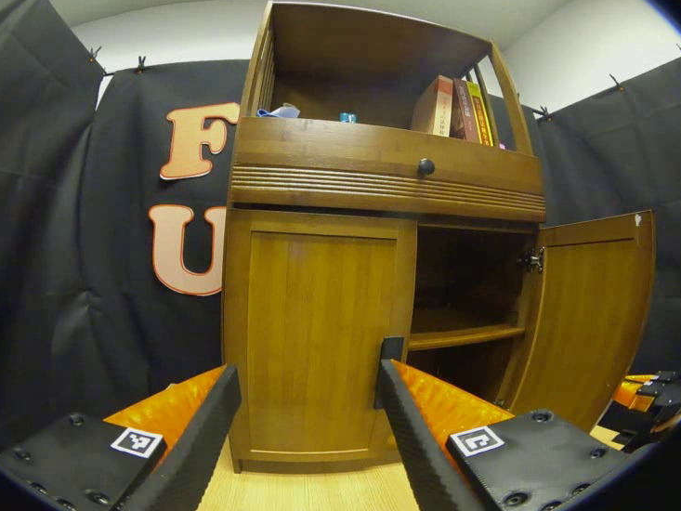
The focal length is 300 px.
Along the viewing direction, how far away is the wooden shoe cabinet located at (364, 173)? approximately 0.415 metres
the spot at pixel (248, 32) vs the spot at pixel (292, 395), which is further away the spot at pixel (248, 32)
Depth estimate for the spot at pixel (260, 136), please. approximately 0.393 metres
what is distance of the spot at pixel (271, 180) to the camera approximately 0.391 metres
Give me the range from the camera to the spot at pixel (437, 85). approximately 0.617 metres
Find the real distance, not the image one, between the wooden shoe cabinet located at (364, 173) and the spot at pixel (438, 168). approximately 0.126 metres
Range to the spot at pixel (471, 193)? approximately 0.445 metres
depth of the spot at pixel (438, 168) approximately 0.437 metres
